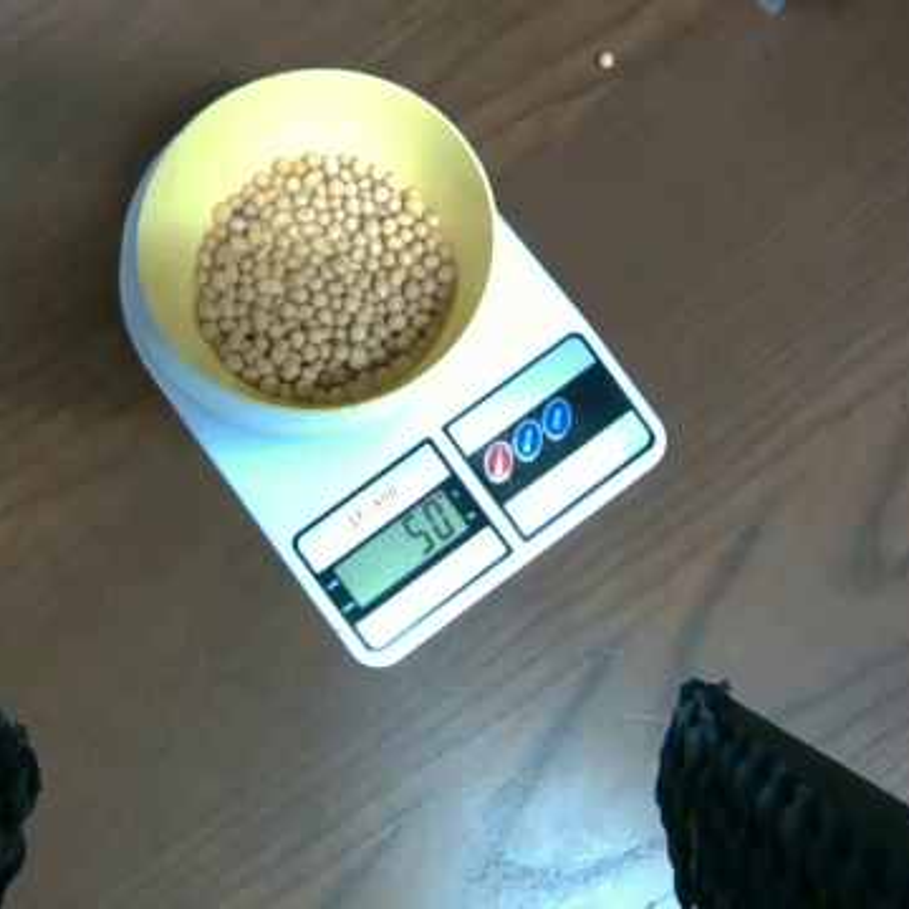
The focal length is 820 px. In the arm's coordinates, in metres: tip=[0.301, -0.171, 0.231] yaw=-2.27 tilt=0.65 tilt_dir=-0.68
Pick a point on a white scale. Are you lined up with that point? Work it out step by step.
White scale: at (405, 541)
Spot straight below the gripper: (354, 658)
Error right in the picture ≈ 0.019 m
Error up in the picture ≈ 0.045 m
Picture right, in the arm's axes = (cos(yaw), sin(yaw)) = (cos(-2.27), sin(-2.27)) = (-0.644, -0.765)
Picture up, in the arm's axes = (-sin(yaw), cos(yaw)) = (0.765, -0.644)
Move = error right · picture right + error up · picture up = 0.019 · (-0.644, -0.765) + 0.045 · (0.765, -0.644) = (0.022, -0.044) m
Goal = tip + move = (0.301, -0.171) + (0.022, -0.044) = (0.323, -0.215) m
Distance to move = √(0.022² + (-0.044)²) = 0.049 m
Lined up (within 0.02 m)? 0.049 ≥ 0.02, so no
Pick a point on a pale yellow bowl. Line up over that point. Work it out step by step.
Pale yellow bowl: at (440, 157)
Spot straight below the gripper: (354, 658)
Error right in the picture ≈ 0.030 m
Error up in the picture ≈ 0.173 m
Picture right, in the arm's axes = (cos(yaw), sin(yaw)) = (cos(-2.27), sin(-2.27)) = (-0.644, -0.765)
Picture up, in the arm's axes = (-sin(yaw), cos(yaw)) = (0.765, -0.644)
Move = error right · picture right + error up · picture up = 0.030 · (-0.644, -0.765) + 0.173 · (0.765, -0.644) = (0.113, -0.134) m
Goal = tip + move = (0.301, -0.171) + (0.113, -0.134) = (0.414, -0.305) m
Distance to move = √(0.113² + (-0.134)²) = 0.175 m
Lined up to begin with (within 0.02 m)? 0.175 ≥ 0.02, so no
